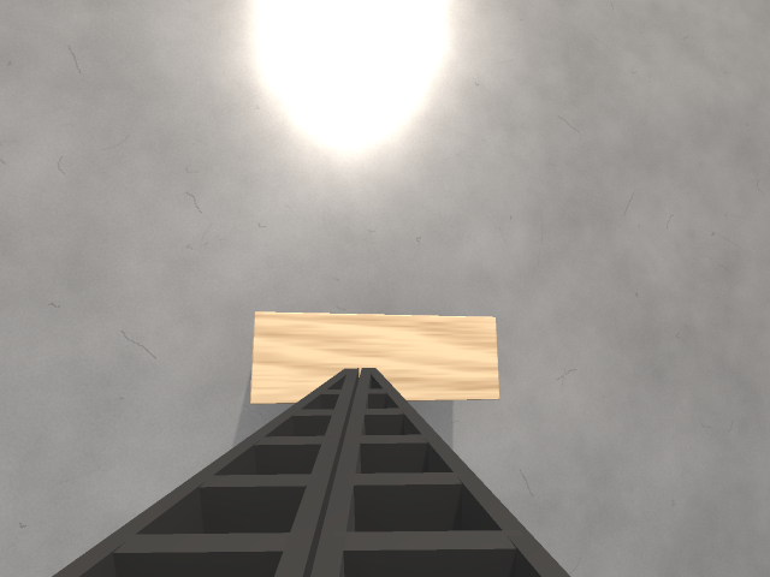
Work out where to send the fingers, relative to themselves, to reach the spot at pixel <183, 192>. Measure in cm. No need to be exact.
8 cm to the left / 6 cm up / 7 cm forward
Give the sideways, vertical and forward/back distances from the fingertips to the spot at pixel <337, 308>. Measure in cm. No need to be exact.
1 cm to the left / 1 cm up / 6 cm forward
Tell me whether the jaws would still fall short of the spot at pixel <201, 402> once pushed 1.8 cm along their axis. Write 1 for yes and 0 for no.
1
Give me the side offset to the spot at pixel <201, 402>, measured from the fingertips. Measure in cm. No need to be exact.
7 cm to the left
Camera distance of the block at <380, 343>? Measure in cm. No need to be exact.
16 cm
